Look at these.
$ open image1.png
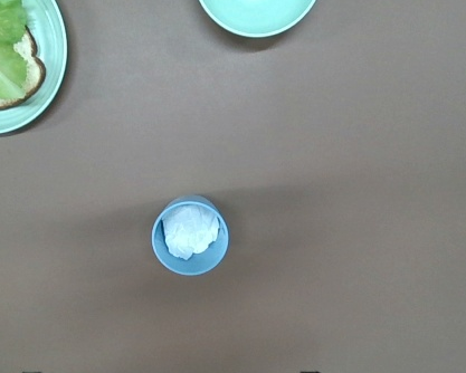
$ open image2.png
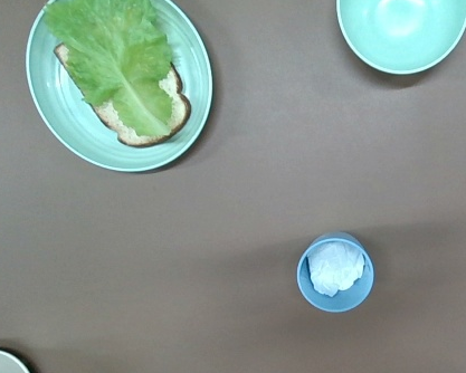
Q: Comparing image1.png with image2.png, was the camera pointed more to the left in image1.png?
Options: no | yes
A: no
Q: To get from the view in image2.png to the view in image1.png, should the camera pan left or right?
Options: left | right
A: right
